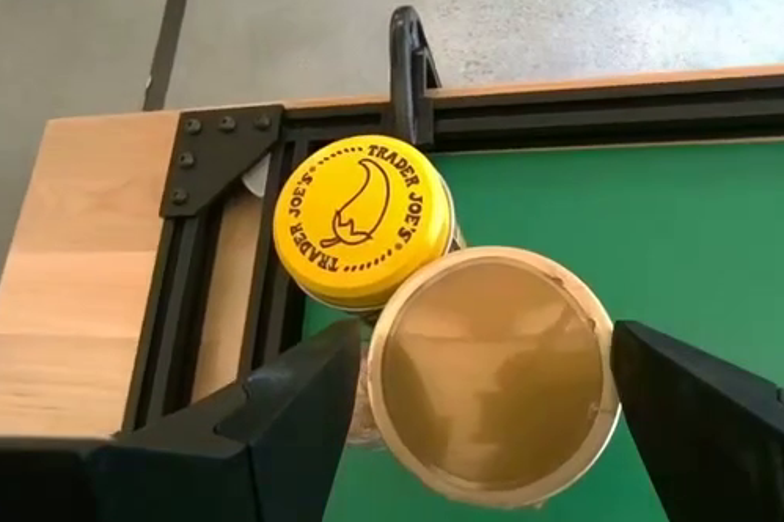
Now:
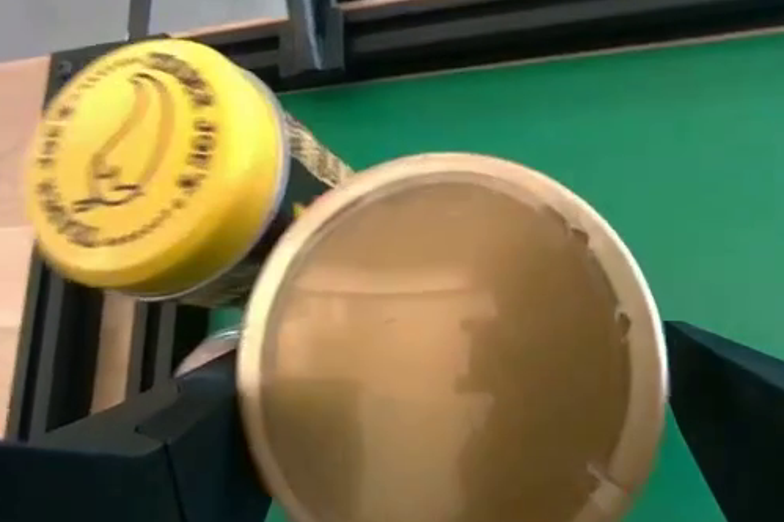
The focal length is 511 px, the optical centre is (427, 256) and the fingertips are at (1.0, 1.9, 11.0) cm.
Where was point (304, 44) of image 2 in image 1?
[403, 123]
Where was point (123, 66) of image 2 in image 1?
[348, 152]
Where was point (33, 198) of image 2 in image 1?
[289, 236]
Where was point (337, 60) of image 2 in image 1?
[427, 137]
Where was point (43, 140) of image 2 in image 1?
[292, 197]
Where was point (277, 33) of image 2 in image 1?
[378, 112]
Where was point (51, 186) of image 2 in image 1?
[298, 228]
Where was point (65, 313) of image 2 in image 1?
[179, 328]
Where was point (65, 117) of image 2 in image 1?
[307, 182]
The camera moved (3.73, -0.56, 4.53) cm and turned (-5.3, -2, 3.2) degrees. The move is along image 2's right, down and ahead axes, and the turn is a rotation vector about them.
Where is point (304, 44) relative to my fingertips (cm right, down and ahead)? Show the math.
Same point in image 1: (403, 123)
Lens distortion: small
With the camera's turn undone = (403, 123) rotated by (5.3, 2, -3.2) degrees = (411, 72)
Disparity in x = 411 − 304 = 107 px
Pixels from centre = 411 − 427 = -16 px
Depth = (focal length × move right − pixels from centre × move ahead) / disparity = (511 × 3.73 − (-16) × 4.53) / 107 = (1906.03 − (-72.48)) / 107 = 1978.51 / 107 = 18.5 cm
Right of the camera = (x − centre x) × depth / focal length = (304 − 427) × 18.5 / 511 = -4.5 cm
Down from the camera = (y − centre y) × depth / focal length = (44 − 256) × 18.5 / 511 = -7.7 cm
From the fingertips = (right, down, depth) − fingertips = (-4.5, -7.7, 18.5) − (1.0, 1.9, 11.0) = (-5.5, -9.6, 7.5) cm
Between the fingers? no
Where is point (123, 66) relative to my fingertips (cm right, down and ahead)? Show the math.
Same point in image 1: (348, 152)
Lens distortion: small
With the camera's turn undone = (348, 152) rotated by (5.3, 2, -3.2) degrees = (357, 107)
Disparity in x = 357 − 123 = 234 px
Pixels from centre = 357 − 427 = -70 px
Depth = (focal length × move right − pixels from centre × move ahead) / disparity = (511 × 3.73 − (-70) × 4.53) / 234 = (1906.03 − (-317.1)) / 234 = 2223.13 / 234 = 9.5 cm
Right of the camera = (x − centre x) × depth / focal length = (123 − 427) × 9.5 / 511 = -5.7 cm
Down from the camera = (y − centre y) × depth / focal length = (66 − 256) × 9.5 / 511 = -3.5 cm
From the fingertips = (right, down, depth) − fingertips = (-5.7, -3.5, 9.5) − (1.0, 1.9, 11.0) = (-6.7, -5.4, -1.5) cm
Between the fingers? no
